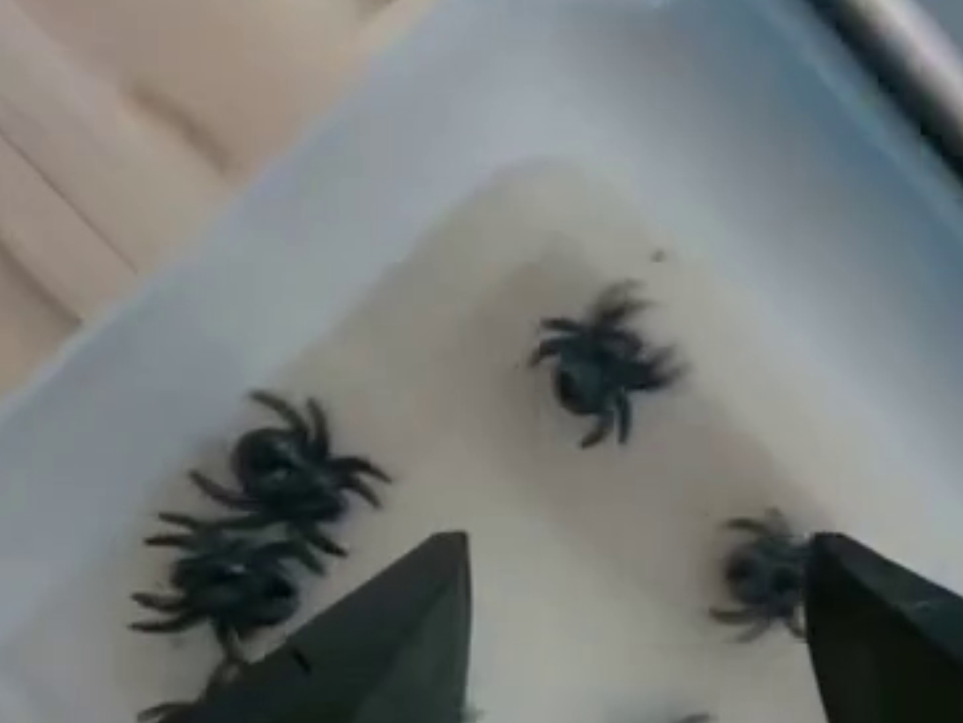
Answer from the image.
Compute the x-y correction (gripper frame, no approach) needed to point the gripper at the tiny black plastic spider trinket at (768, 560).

Right: 0.030 m and down: 0.031 m.

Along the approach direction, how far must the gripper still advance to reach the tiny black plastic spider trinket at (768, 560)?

0.062 m.

